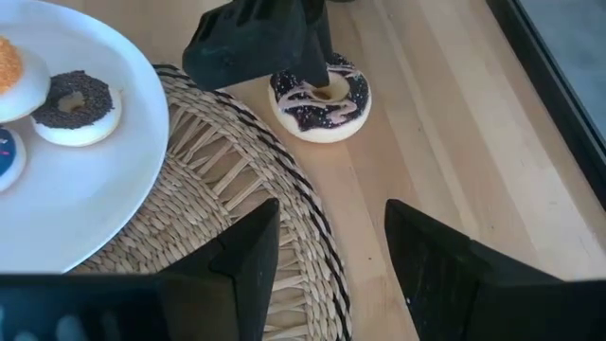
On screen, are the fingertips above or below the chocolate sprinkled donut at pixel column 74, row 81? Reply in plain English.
The fingertips appear below the chocolate sprinkled donut at pixel column 74, row 81 in the camera image.
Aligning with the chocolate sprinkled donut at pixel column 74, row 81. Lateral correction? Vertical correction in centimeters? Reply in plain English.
Adjust 15.7 centimeters to the left and 4.1 centimeters up.
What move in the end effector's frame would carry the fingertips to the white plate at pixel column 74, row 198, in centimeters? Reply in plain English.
Measured from the fingertips in the end effector's frame, the white plate at pixel column 74, row 198 lies 15.3 centimeters to the left, 2.7 centimeters down and 7.6 centimeters forward.
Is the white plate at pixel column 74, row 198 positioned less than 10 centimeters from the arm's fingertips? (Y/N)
N
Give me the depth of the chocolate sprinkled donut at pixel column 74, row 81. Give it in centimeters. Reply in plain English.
19.5 centimeters.
